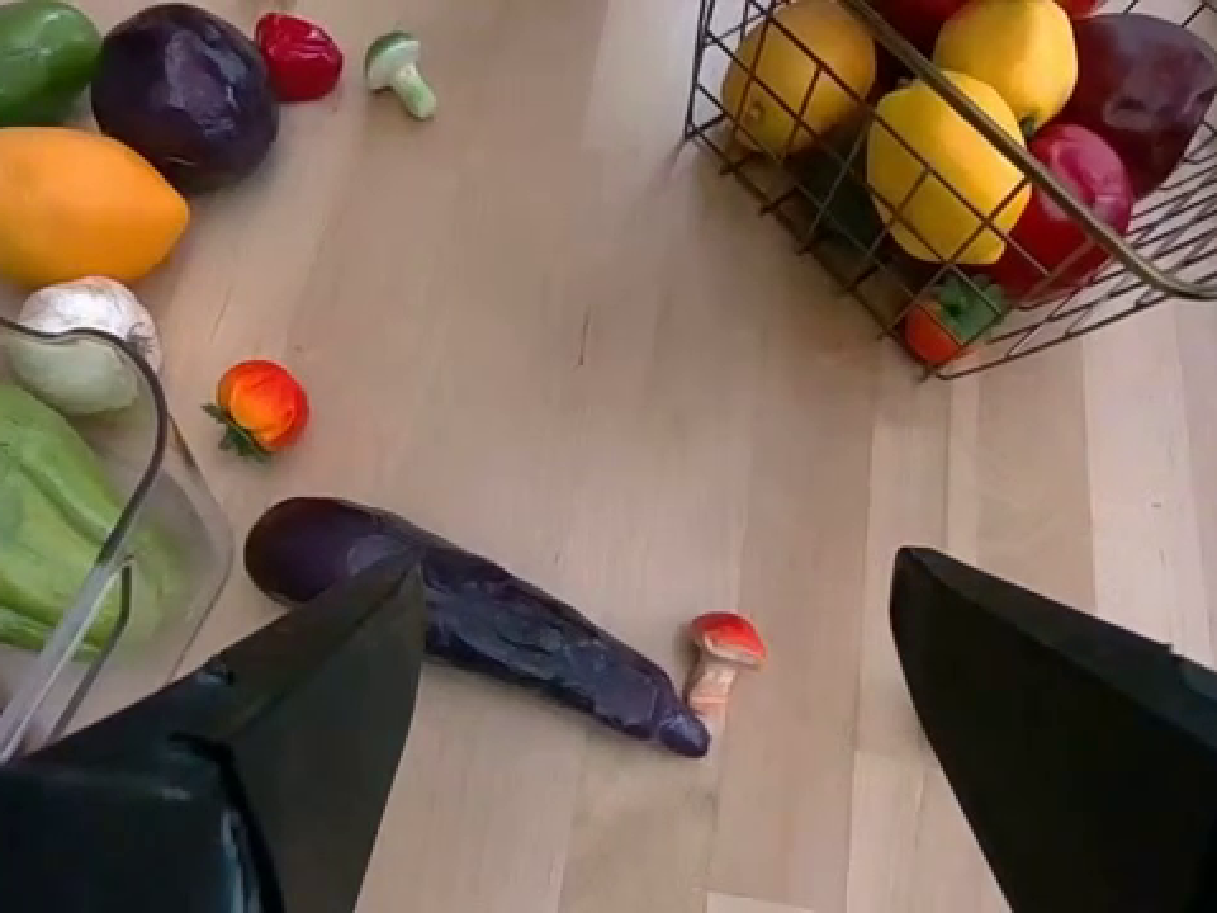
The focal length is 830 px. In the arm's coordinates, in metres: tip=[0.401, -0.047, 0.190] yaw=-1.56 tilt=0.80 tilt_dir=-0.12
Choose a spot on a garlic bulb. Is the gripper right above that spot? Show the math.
Garlic bulb: at (77, 351)
Going straight down, the gripper lands at: (526, 742)
Gap right in the picture ≈ -0.152 m
Gap up in the picture ≈ 0.114 m
Picture right, in the arm's axes = (cos(yaw), sin(yaw)) = (cos(-1.56), sin(-1.56)) = (0.011, -1.000)
Picture up, in the arm's axes = (-sin(yaw), cos(yaw)) = (1.000, 0.011)
Move = gap right × picture right + gap up × picture up = -0.152 × (0.011, -1.000) + 0.114 × (1.000, 0.011) = (0.112, 0.153) m
Target = tip + move = (0.401, -0.047) + (0.112, 0.153) = (0.513, 0.106) m
Length of the move = √(0.112² + 0.153²) = 0.190 m
Lined up (within 0.02 m)? 0.190 ≥ 0.02, so no
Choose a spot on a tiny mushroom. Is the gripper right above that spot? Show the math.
Tiny mushroom: at (718, 645)
Going straight down, the gripper lands at: (526, 742)
Gap right in the picture ≈ 0.062 m
Gap up in the picture ≈ 0.029 m
Picture right, in the arm's axes = (cos(yaw), sin(yaw)) = (cos(-1.56), sin(-1.56)) = (0.011, -1.000)
Picture up, in the arm's axes = (-sin(yaw), cos(yaw)) = (1.000, 0.011)
Move = gap right × picture right + gap up × picture up = 0.062 × (0.011, -1.000) + 0.029 × (1.000, 0.011) = (0.030, -0.062) m
Target = tip + move = (0.401, -0.047) + (0.030, -0.062) = (0.431, -0.109) m
Length of the move = √(0.030² + (-0.062)²) = 0.069 m
Lined up (within 0.02 m)? 0.069 ≥ 0.02, so no
